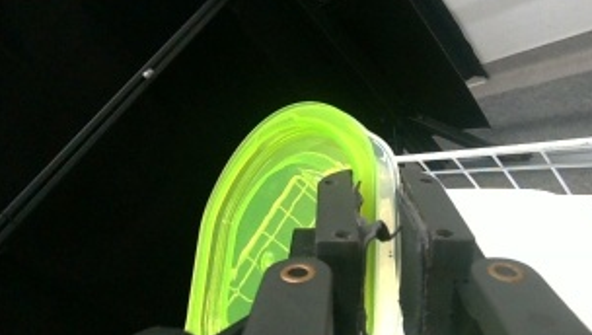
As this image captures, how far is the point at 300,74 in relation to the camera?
138.5 centimetres

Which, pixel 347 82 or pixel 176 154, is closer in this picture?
pixel 176 154

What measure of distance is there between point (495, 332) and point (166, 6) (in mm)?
1267

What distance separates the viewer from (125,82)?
43.89 inches

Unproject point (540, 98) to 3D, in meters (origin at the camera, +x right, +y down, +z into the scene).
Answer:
(0.910, -0.259, 1.497)

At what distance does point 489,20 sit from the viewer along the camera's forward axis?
1662mm

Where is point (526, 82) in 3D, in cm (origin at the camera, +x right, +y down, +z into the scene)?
(92.0, -33.9, 161.1)

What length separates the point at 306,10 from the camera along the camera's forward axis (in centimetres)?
132.6

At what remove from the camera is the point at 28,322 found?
98.3cm

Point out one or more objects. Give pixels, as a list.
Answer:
- basket wire [589, 156]

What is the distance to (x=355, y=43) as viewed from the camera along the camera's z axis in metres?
1.433

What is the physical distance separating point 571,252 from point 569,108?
144.0cm

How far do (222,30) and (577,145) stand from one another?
1193 mm

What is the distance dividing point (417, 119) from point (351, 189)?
1478 mm

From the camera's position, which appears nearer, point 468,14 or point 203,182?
point 203,182

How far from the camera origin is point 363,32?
4.573 ft

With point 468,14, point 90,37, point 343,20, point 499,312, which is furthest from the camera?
point 468,14

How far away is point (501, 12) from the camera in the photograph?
1608 mm
